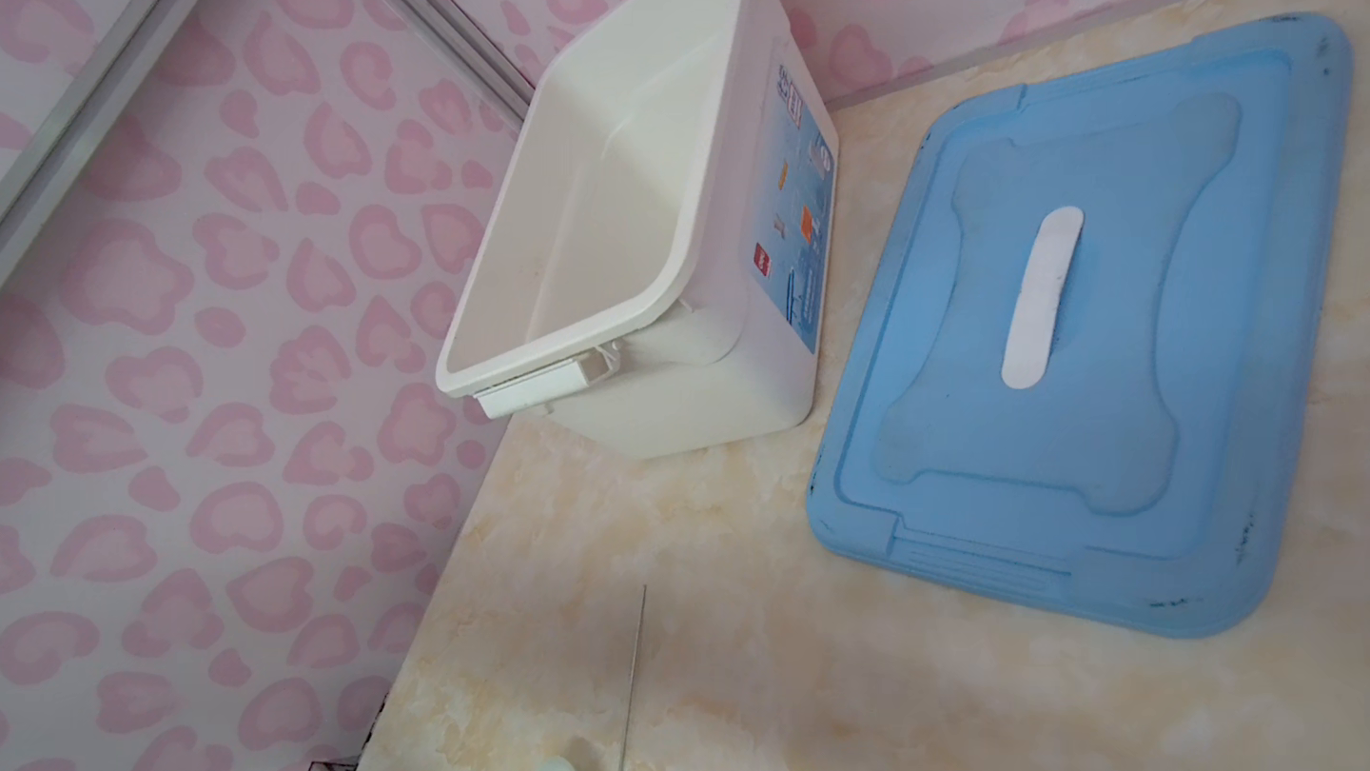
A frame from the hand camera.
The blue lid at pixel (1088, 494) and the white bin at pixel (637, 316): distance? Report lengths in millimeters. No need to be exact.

240

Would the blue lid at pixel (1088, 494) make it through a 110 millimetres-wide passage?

no

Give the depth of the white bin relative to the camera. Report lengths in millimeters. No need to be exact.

325

